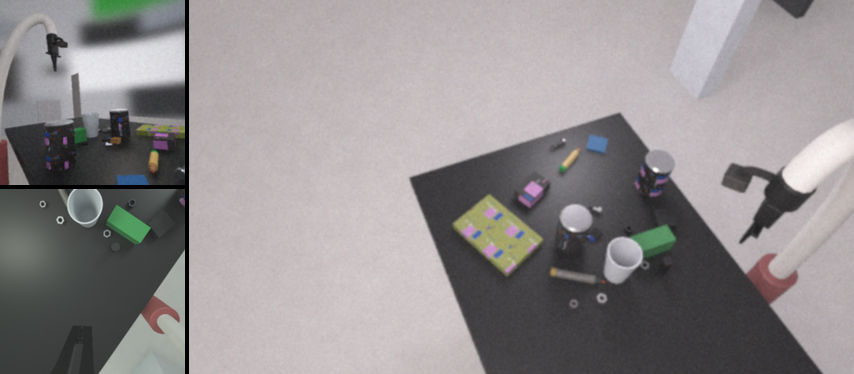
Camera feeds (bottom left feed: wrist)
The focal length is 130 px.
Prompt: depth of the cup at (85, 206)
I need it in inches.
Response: about 14.2 in

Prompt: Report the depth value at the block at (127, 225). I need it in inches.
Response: about 13.3 in

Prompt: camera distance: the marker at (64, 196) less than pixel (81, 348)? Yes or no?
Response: yes

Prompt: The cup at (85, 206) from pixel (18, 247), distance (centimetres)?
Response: about 23.7 cm

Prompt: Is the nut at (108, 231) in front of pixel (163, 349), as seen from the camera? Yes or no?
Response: yes

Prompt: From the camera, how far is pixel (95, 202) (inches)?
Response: about 12.9 in

